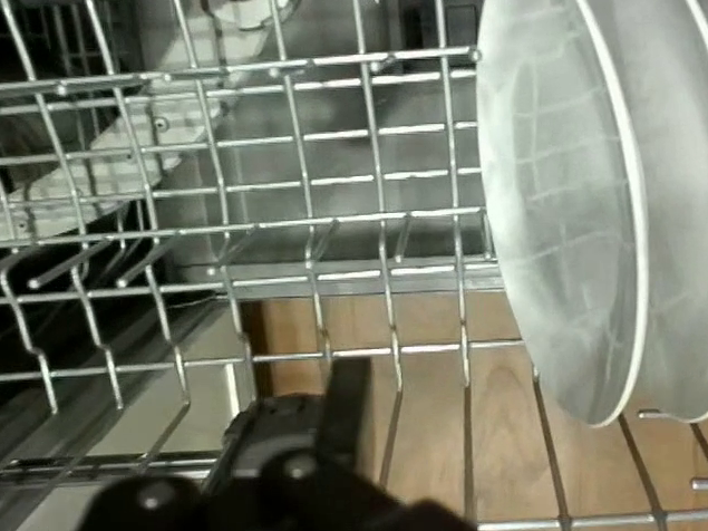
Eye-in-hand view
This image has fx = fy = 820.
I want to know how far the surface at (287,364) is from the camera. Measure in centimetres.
111 centimetres.
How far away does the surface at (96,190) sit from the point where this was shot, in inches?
20 inches.
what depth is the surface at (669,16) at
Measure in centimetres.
28 centimetres.
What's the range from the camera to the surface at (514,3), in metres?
0.34 metres.
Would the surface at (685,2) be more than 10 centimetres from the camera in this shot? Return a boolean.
True
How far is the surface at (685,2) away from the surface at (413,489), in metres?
0.94 metres.
